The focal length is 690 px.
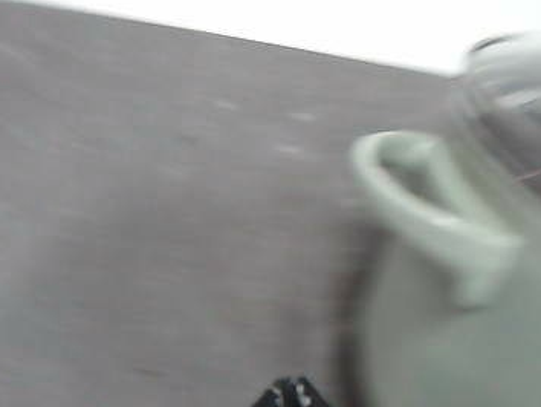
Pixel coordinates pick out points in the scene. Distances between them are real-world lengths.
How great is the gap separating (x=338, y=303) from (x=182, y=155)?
17.4cm

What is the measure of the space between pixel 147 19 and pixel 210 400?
0.533m

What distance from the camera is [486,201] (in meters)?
0.214

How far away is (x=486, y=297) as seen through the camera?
0.208 m

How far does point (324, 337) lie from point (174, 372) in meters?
0.079

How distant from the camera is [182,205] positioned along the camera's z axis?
16.60 inches

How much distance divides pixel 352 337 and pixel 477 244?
0.500 feet

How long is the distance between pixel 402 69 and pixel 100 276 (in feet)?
1.688

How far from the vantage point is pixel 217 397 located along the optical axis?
0.948 ft

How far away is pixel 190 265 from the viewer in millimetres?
369

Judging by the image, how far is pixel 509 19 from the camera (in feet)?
2.518

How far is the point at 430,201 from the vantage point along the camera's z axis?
236 millimetres

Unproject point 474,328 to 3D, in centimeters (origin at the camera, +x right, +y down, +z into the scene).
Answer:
(6.4, 3.9, 21.4)

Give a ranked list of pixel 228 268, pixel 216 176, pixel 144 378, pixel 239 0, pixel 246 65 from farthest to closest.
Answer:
1. pixel 239 0
2. pixel 246 65
3. pixel 216 176
4. pixel 228 268
5. pixel 144 378

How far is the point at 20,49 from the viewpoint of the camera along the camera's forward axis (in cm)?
59.2

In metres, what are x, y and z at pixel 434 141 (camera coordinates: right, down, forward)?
(0.060, -0.022, 0.254)

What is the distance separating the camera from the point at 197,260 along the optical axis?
37.4cm

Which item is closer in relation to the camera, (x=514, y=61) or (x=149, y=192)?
(x=514, y=61)

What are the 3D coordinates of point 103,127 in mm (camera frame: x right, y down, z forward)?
(-116, -52, 492)

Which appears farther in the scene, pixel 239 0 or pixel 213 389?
pixel 239 0

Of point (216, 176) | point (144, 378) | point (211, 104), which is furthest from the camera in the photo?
point (211, 104)

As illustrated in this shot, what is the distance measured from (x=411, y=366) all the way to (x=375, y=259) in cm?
17.1

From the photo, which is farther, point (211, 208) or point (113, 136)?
point (113, 136)
